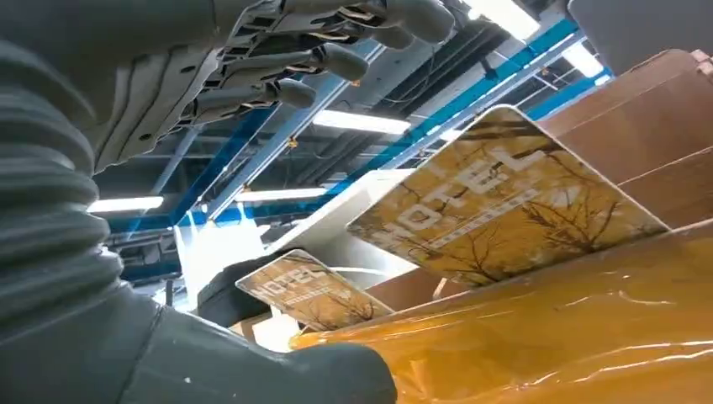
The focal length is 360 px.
The distance from the camera to the spot at pixel (520, 258) is 4 inches.
The spot at pixel (681, 380) is at a depth of 3 inches.
The actual distance between the spot at pixel (681, 380) and the spot at pixel (432, 171) is close to 3 inches.
The distance between the lens and the spot at pixel (584, 199) is 3 inches.
From where the picture was taken, the spot at pixel (432, 171) is about 3 inches away.
From the lens, the spot at pixel (402, 205) is about 3 inches away.
The spot at pixel (520, 258) lies at a distance from the spot at pixel (584, 199) of about 1 inch.
The camera's distance to the spot at pixel (567, 214) comes out to 3 inches.
